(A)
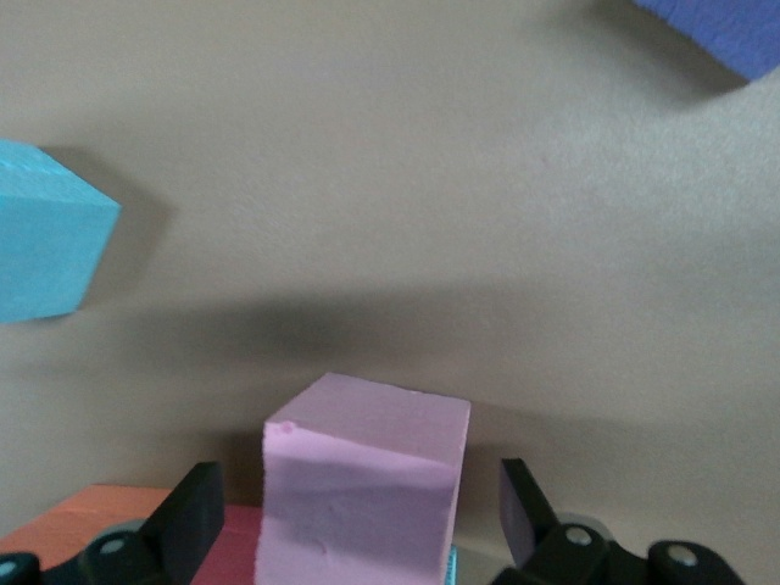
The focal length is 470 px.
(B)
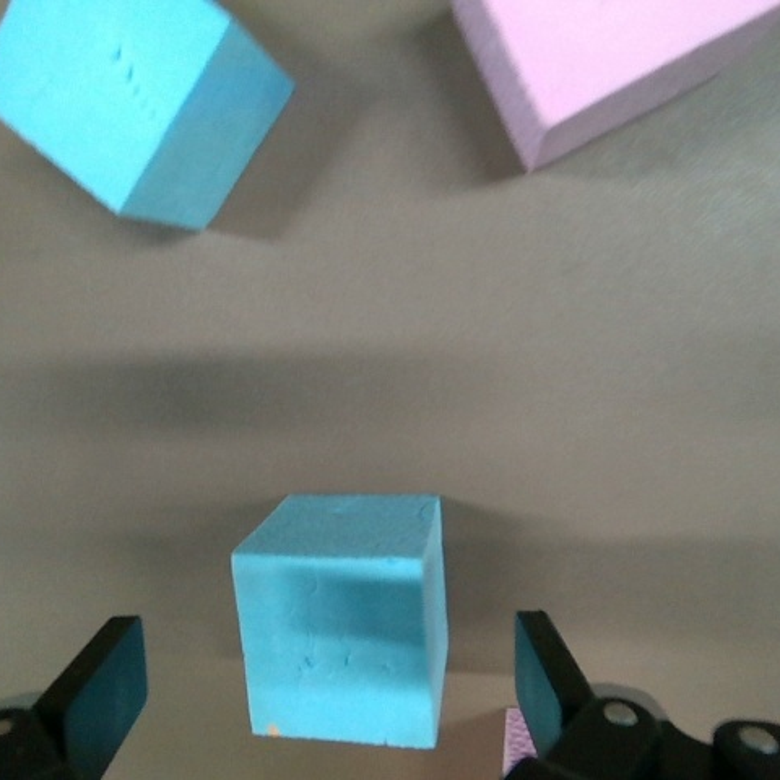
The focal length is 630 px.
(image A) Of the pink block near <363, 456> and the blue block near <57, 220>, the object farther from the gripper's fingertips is the blue block.
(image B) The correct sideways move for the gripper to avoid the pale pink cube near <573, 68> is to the left.
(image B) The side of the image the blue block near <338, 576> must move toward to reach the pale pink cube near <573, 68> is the right.
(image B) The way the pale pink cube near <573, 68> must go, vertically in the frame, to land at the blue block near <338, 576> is down.
